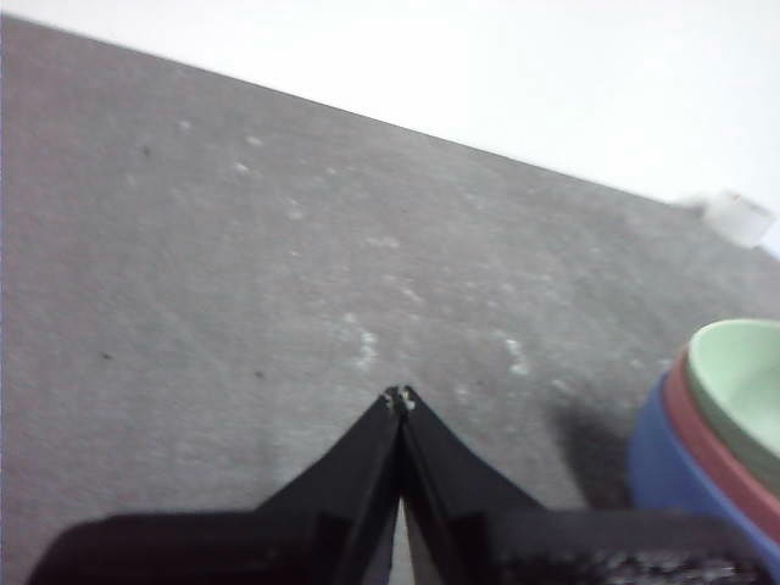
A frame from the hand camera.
Question: vertical gripper-frame offset to the blue bowl at [667, 478]?
[a] up by 99 millimetres
[b] down by 99 millimetres
Answer: [b] down by 99 millimetres

Question: vertical gripper-frame offset to the red bowl at [759, 505]?
[a] up by 82 millimetres
[b] down by 82 millimetres
Answer: [b] down by 82 millimetres

Question: The green bowl at [733, 354] is on the left or the right of the end effector?
[a] left
[b] right
Answer: [b] right

Question: How far must you still advance to be level with the blue bowl at [667, 478]?
[a] 47 millimetres
[b] 96 millimetres
[c] 197 millimetres
[d] 402 millimetres
Answer: [b] 96 millimetres

